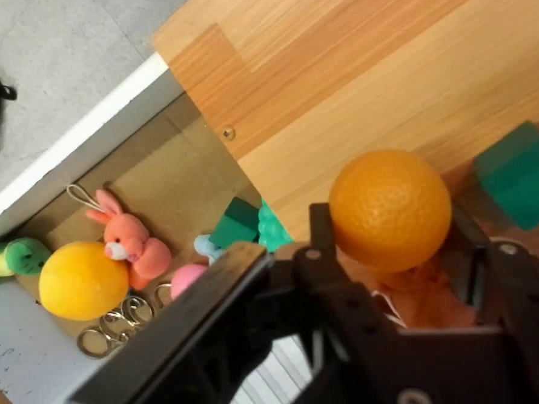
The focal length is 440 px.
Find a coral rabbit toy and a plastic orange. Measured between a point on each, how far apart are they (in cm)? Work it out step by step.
Coral rabbit toy: at (132, 247), depth ≈ 35.1 cm
Plastic orange: at (390, 198), depth ≈ 14.8 cm
Offset in the image plane ≈ 17.7 cm
Depth offset = 35.1 − 14.8 = 20.3 cm
Straight-line distance = √(offset in the image plane² + depth offset²) = √(17.7² + 20.3²) = 26.9 cm
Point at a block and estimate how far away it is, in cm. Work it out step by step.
Location: (237, 226)
Edge pixels: (221, 218), (255, 238)
Size in the image = √((255 − 221)² + (238 − 218)²) = 39 px
Real size ≈ 2.8 cm
Depth = focal length × real size ÷ size in the image = 440 × 2.8 ÷ 39 = 31.6 cm
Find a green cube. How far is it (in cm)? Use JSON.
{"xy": [533, 183], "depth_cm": 16.5}
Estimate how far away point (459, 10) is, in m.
0.179
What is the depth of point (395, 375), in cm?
7.3
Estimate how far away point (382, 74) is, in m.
0.195
